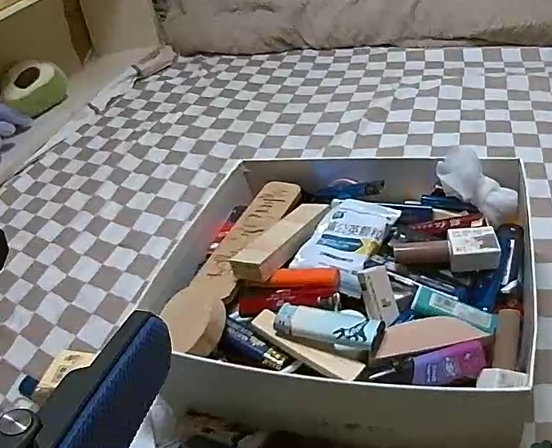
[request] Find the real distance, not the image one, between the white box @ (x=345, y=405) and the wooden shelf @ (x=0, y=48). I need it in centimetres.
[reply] 112.7
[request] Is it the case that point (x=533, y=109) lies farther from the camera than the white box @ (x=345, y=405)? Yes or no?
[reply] yes
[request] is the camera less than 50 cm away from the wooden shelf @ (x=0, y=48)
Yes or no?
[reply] no
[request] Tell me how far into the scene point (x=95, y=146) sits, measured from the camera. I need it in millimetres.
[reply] 876
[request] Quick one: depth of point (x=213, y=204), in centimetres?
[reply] 50.2
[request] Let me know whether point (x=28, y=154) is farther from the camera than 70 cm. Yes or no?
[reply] yes
